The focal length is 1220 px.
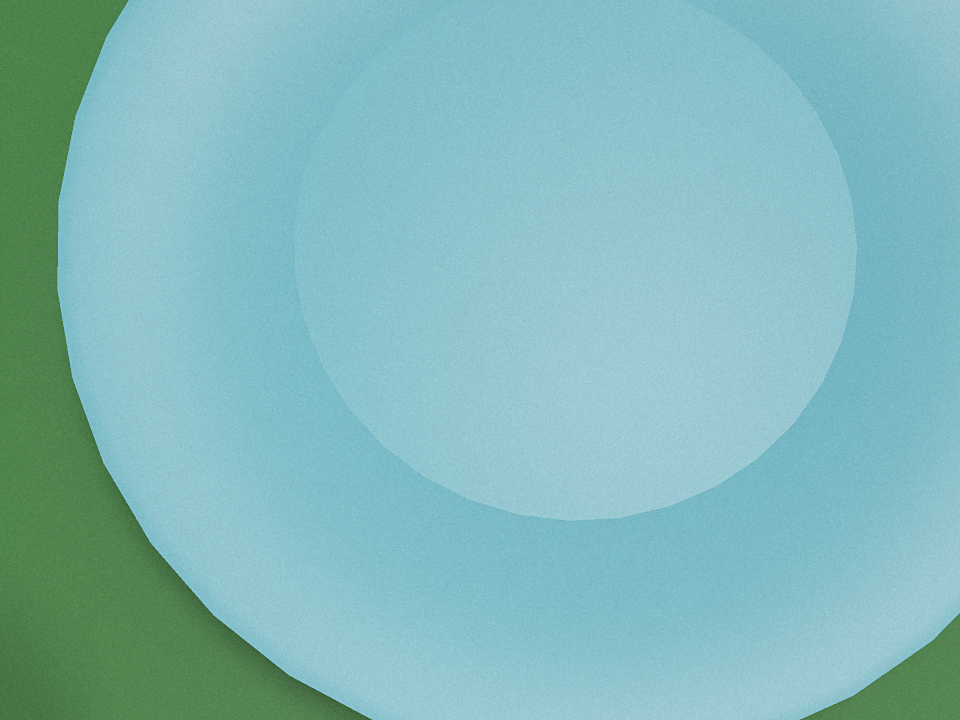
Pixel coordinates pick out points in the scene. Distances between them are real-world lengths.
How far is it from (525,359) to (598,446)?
0.068 feet

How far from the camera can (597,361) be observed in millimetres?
222

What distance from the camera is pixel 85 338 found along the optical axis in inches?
8.32

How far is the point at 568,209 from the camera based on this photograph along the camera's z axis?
0.228 metres

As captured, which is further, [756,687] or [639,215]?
[639,215]

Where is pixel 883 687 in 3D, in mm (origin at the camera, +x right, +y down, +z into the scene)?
(71, 58, 215)

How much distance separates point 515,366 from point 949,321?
0.255ft

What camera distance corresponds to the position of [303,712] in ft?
0.705

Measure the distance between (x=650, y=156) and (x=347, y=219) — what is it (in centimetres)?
5.8

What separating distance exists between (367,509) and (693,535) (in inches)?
2.26

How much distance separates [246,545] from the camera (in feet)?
0.678

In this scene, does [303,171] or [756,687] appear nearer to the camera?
[756,687]

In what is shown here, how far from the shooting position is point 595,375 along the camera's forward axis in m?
0.222

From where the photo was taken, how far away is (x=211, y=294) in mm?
219

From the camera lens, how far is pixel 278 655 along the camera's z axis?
20.1 centimetres

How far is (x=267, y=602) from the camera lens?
203 millimetres

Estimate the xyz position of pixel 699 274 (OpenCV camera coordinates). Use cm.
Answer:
(4.1, -1.6, 22.5)

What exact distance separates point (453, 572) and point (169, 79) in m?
0.104

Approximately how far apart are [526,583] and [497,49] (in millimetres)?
102

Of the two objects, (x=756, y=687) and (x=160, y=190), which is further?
(x=160, y=190)

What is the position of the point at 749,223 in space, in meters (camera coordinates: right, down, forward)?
(0.050, -0.025, 0.227)
